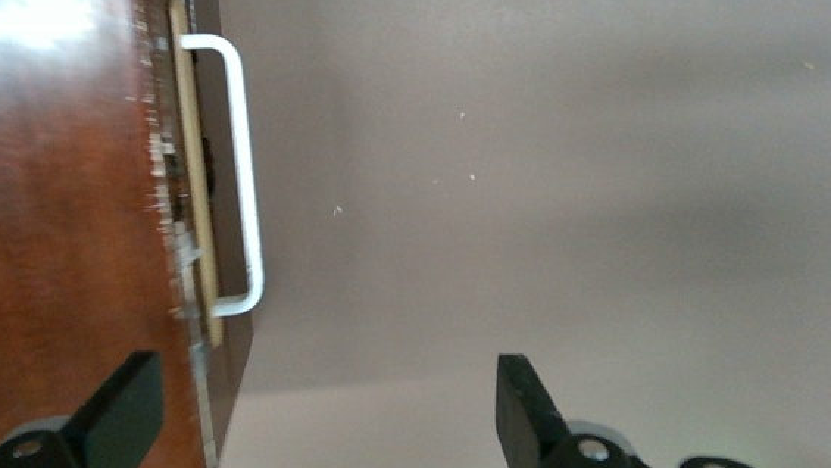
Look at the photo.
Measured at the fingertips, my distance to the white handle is 22.2cm.
